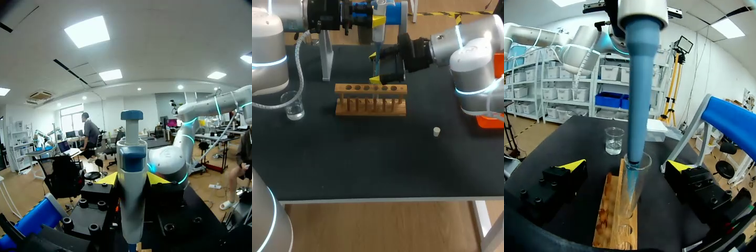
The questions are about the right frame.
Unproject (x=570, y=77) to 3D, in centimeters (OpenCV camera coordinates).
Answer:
(-105.8, -86.0, 162.9)

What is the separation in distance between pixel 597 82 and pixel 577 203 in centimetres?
173.2

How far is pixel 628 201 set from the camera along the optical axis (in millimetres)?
94

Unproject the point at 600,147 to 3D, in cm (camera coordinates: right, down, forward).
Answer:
(-11.4, 8.4, 41.1)

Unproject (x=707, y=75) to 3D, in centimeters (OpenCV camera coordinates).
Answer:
(188.8, -119.9, 201.3)

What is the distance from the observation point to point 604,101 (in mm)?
1697

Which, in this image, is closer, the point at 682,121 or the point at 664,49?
the point at 664,49

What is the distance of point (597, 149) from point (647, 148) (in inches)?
8.09

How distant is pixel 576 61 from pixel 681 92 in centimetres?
240.8

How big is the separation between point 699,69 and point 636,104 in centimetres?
281.4

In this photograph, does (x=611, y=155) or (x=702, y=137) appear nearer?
(x=611, y=155)

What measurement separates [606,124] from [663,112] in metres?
1.439

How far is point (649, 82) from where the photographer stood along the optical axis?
2.36 inches

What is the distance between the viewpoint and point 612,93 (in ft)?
7.063

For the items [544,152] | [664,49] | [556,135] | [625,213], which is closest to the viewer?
[625,213]

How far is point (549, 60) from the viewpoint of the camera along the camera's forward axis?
4.580ft

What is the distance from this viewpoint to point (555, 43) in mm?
360

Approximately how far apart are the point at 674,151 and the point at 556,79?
7.038ft

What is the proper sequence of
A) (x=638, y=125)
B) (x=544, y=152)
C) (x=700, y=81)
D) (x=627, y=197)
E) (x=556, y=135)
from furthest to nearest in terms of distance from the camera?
(x=700, y=81)
(x=556, y=135)
(x=544, y=152)
(x=627, y=197)
(x=638, y=125)

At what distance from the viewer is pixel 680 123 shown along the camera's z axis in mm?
2483

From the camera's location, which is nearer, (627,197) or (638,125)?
(638,125)

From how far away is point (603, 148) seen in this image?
41.4 centimetres

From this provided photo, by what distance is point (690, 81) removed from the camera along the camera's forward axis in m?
2.075
